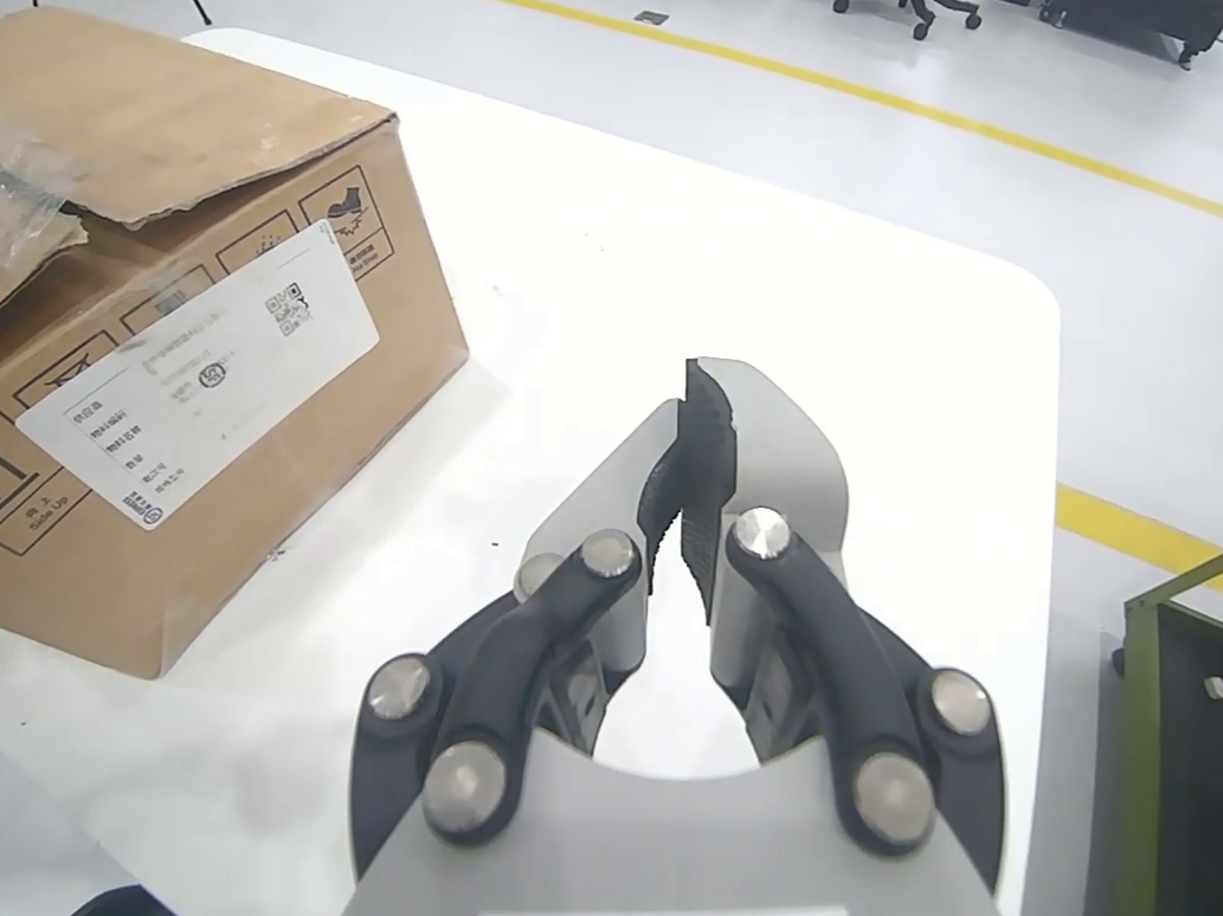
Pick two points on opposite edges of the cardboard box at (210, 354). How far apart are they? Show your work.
Real size ≈ 27.7 cm
Endpoints: (210, 53), (210, 618)
Size in the image = 618 - 53 = 565 px
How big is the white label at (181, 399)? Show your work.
Real size ≈ 12.7 cm
Endpoints: (79, 477), (351, 273)
Size in the image = sqrt((351 - 79)^2 + (477 - 273)^2) = 340 px
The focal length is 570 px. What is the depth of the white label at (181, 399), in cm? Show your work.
Distance from the camera = focal length * real size / size in the image = 570 * 12.7 / 340 = 21.3 cm
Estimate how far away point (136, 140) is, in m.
0.214
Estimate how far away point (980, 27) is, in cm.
257.4
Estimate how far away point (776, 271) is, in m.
0.452
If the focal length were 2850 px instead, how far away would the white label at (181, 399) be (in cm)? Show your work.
Distance from the camera = focal length * real size / size in the image = 2850 * 12.7 / 340 = 106.5 cm
